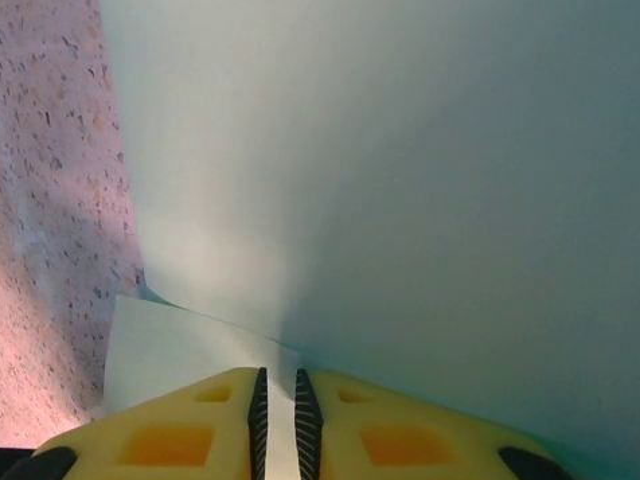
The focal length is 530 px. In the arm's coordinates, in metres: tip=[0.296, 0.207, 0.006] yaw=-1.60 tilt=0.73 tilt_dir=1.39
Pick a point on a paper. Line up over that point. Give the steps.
Paper: pixel (163, 347)
Going straight down, the gripper lands at: (296, 384)
Error right in the image: about -0.042 m
Error up in the image: about -0.011 m (measured parallel to the ground, though from here the point appears above the landing spot)
Image right, in the arm's axes = (cos(yaw), sin(yaw)) = (cos(-1.60), sin(-1.60)) = (-0.029, -1.000)
Image up, in the arm's axes = (-sin(yaw), cos(yaw)) = (1.000, -0.029)
Move = error right * image right + error up * image up = -0.042 * (-0.029, -1.000) + (-0.011) * (1.000, -0.029) = (-0.010, 0.042) m
Target = tip + move = (0.296, 0.207) + (-0.010, 0.042) = (0.286, 0.249) m
Length of the move = sqrt((-0.010)^2 + 0.042^2) = 0.043 m
Lined up to begin with (within 0.02 m)? 0.043 >= 0.02, so no
